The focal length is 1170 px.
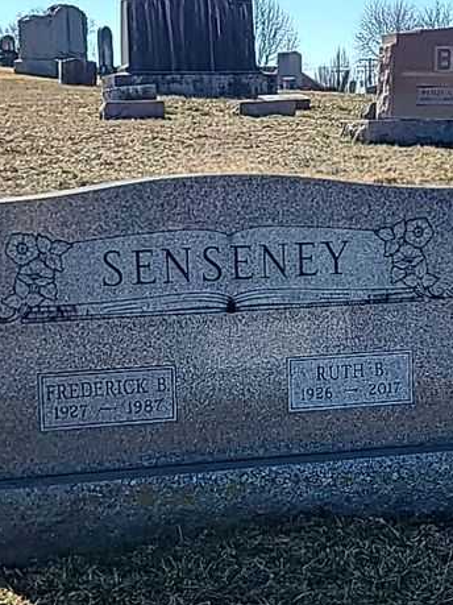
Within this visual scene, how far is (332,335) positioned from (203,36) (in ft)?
60.6

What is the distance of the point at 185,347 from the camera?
165 inches

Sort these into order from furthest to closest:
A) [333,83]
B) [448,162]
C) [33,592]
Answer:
[333,83] → [448,162] → [33,592]

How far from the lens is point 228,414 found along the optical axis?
425cm

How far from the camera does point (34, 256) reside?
4.03m

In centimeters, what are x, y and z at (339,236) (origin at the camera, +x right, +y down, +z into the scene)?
(41, -24, 434)

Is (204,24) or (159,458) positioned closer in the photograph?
(159,458)

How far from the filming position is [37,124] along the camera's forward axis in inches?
623

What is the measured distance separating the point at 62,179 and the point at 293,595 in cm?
812

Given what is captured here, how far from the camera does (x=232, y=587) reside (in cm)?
363

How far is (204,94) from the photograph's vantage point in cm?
2178

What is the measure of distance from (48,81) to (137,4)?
328 inches

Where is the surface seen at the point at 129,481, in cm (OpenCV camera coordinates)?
(-33, 62, 400)

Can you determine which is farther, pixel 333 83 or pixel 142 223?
pixel 333 83

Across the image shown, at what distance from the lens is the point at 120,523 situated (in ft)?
13.1

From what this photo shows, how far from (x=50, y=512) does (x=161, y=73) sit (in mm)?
18827

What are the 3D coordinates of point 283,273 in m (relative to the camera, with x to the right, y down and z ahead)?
(0.21, -0.10, 4.29)

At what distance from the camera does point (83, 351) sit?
13.4 feet

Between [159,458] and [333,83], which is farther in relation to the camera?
[333,83]

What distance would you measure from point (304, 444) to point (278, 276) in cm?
63

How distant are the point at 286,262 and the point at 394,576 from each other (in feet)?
4.00

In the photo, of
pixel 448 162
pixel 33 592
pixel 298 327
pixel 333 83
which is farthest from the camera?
pixel 333 83

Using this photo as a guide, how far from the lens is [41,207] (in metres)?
4.05
